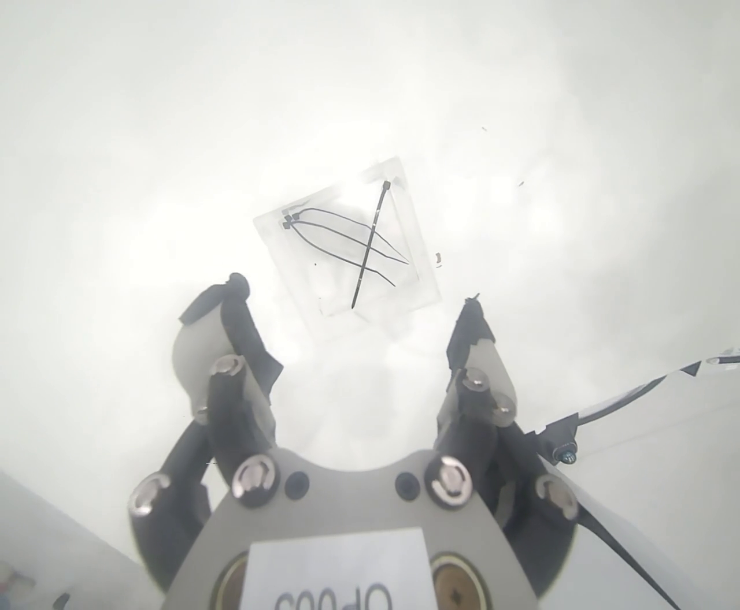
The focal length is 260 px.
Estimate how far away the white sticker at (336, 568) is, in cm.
4.7
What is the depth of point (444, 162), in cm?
18.4
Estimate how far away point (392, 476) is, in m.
0.06
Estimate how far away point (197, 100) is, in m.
0.17
